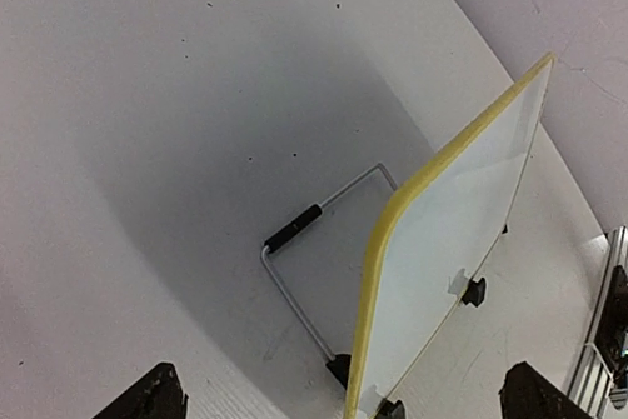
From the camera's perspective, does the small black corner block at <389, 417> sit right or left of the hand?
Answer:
right
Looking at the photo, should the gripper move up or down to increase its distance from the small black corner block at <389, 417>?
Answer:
up
